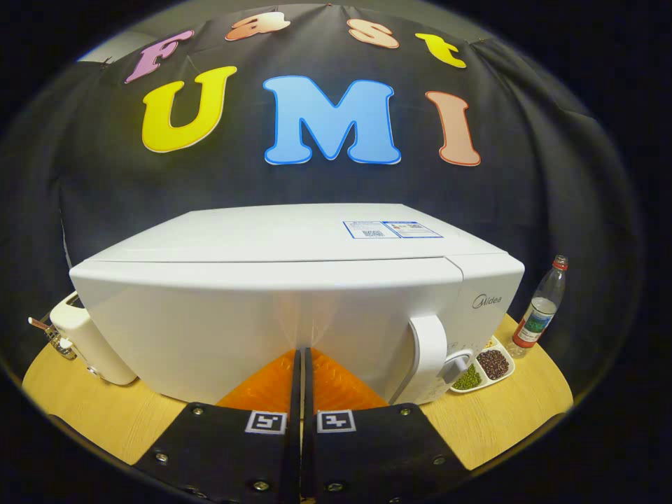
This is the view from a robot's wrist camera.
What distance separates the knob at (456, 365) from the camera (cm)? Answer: Around 15.2 cm
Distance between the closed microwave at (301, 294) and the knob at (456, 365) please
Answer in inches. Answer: Around 6.0 in
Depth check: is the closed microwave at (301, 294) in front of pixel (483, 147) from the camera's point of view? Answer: Yes
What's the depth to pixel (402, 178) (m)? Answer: Around 0.542 m
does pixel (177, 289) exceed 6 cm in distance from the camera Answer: Yes
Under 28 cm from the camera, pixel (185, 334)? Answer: Yes
